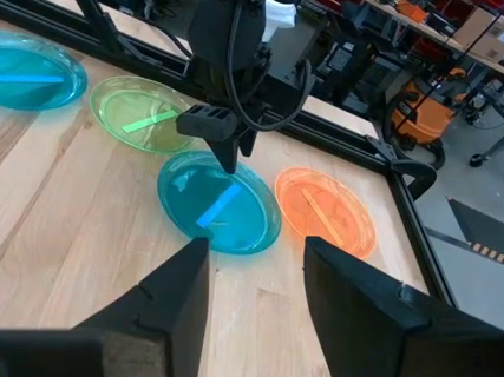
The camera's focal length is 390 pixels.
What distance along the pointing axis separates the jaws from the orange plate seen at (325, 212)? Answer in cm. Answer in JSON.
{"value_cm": 38.6}

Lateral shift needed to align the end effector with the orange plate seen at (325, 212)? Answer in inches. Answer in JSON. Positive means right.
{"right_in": 5.4}

